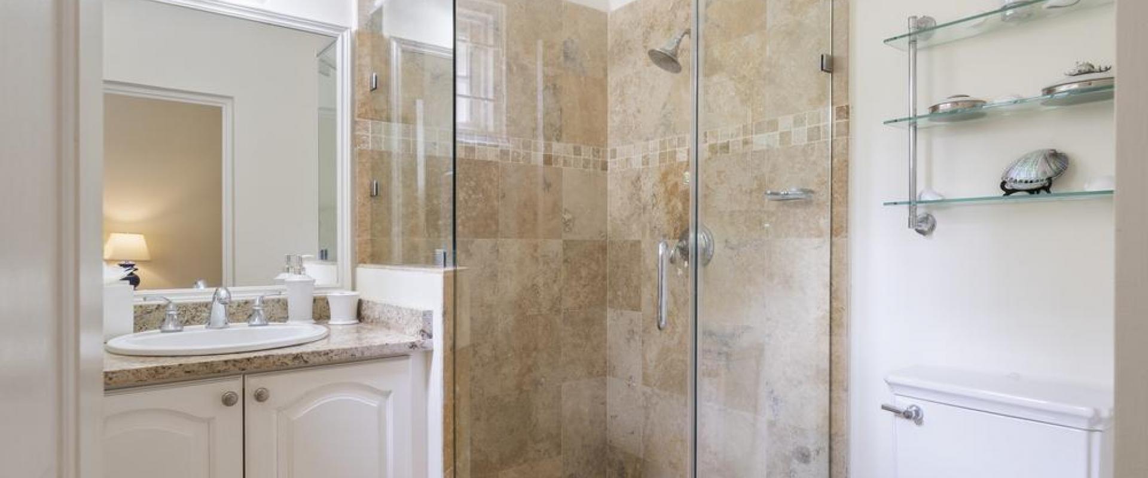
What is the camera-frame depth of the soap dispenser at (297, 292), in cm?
221.7
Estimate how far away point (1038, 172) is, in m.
1.367
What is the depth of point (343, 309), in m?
2.199
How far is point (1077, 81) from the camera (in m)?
1.282
